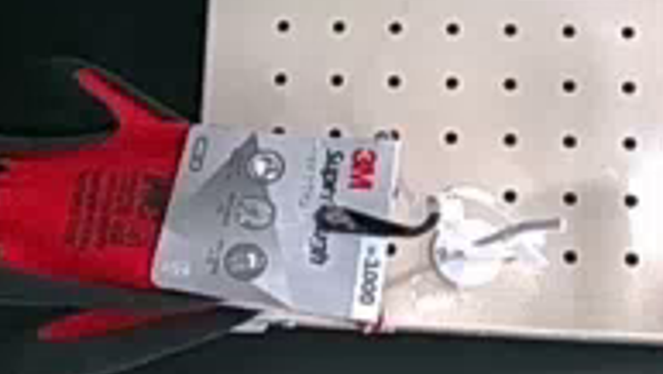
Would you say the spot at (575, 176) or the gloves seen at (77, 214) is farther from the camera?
My answer is the spot at (575, 176).
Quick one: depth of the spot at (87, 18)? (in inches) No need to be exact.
Roughly 18 inches from the viewpoint.
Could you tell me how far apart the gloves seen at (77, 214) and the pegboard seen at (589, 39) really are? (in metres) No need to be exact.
They're about 0.27 metres apart.
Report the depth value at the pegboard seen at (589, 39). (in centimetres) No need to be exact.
Its depth is about 41 centimetres.
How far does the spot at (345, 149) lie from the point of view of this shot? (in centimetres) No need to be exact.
Looks like 31 centimetres.
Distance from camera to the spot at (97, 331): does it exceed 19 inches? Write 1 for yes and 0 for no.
0
